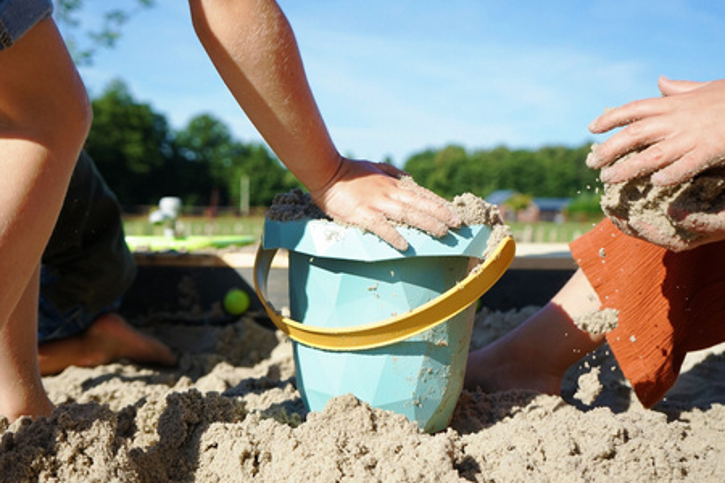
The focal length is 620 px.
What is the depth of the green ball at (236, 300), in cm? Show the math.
Edge pixels: (236, 288), (236, 316)
Physical size: about 9.7 cm
Apparent size = 316 - 288 = 28 px
Distance from the camera = focal length * physical size / apparent size = 620 * 9.7 / 28 = 214.8 cm
